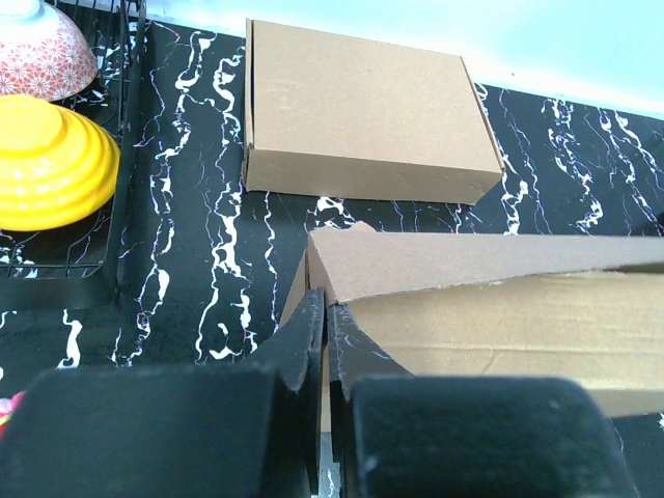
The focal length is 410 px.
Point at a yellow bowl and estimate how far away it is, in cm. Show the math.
Location: (58, 158)
Edges: (59, 107), (59, 226)
Apparent size = 226 - 107 = 119 px
Physical size: about 9.2 cm
Distance from the camera = focal length * physical size / apparent size = 410 * 9.2 / 119 = 31.7 cm
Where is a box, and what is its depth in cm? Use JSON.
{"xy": [354, 118], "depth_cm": 39.5}
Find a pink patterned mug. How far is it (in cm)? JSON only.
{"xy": [47, 57], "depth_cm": 34.8}
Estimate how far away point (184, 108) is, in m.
0.43
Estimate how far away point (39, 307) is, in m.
0.28
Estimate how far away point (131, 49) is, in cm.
44.5
